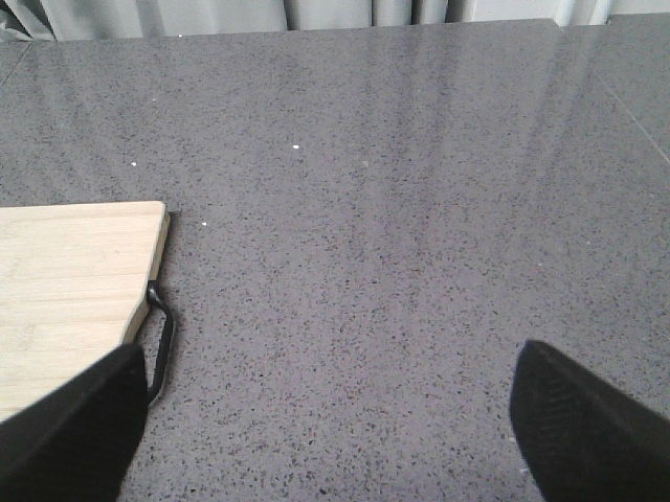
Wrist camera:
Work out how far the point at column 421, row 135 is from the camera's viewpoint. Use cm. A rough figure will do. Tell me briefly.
Around 51 centimetres.

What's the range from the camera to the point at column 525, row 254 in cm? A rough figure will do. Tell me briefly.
Around 40 centimetres.

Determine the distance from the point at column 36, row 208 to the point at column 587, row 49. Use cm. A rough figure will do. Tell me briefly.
Best guess: 62 centimetres.

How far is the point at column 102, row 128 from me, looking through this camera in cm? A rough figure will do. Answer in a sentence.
Its depth is about 52 centimetres.

